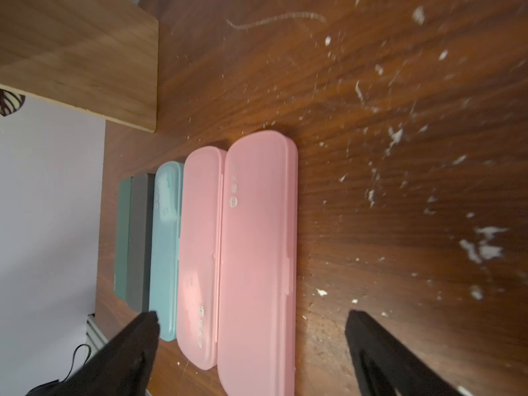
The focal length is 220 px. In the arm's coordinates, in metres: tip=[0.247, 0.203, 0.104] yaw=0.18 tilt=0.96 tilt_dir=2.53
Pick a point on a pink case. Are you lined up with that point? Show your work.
Pink case: pixel (258, 270)
Where the gripper would land if it went straight down: (335, 291)
Error right in the picture ≈ -0.056 m
Error up in the picture ≈ 0.009 m
Picture right, in the arm's axes = (cos(yaw), sin(yaw)) = (cos(0.18), sin(0.18)) = (0.984, 0.179)
Picture up, in the arm's axes = (-sin(yaw), cos(yaw)) = (-0.179, 0.984)
Move = error right × picture right + error up × picture up = -0.056 × (0.984, 0.179) + 0.009 × (-0.179, 0.984) = (-0.057, -0.001) m
Target = tip + move = (0.247, 0.203) + (-0.057, -0.001) = (0.190, 0.202) m
Length of the move = √((-0.057)² + (-0.001)²) = 0.057 m
Lined up (within 0.02 m)? 0.057 ≥ 0.02, so no
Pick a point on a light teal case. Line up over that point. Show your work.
Light teal case: pixel (168, 186)
Where the gripper would land if it went straight down: (335, 291)
Error right in the picture ≈ -0.222 m
Error up in the picture ≈ 0.100 m
Picture right, in the arm's axes = (cos(yaw), sin(yaw)) = (cos(0.18), sin(0.18)) = (0.984, 0.179)
Picture up, in the arm's axes = (-sin(yaw), cos(yaw)) = (-0.179, 0.984)
Move = error right × picture right + error up × picture up = -0.222 × (0.984, 0.179) + 0.100 × (-0.179, 0.984) = (-0.236, 0.059) m
Target = tip + move = (0.247, 0.203) + (-0.236, 0.059) = (0.011, 0.262) m
Length of the move = √((-0.236)² + 0.059²) = 0.243 m
Already lined up (within 0.02 m)? 0.243 ≥ 0.02, so no
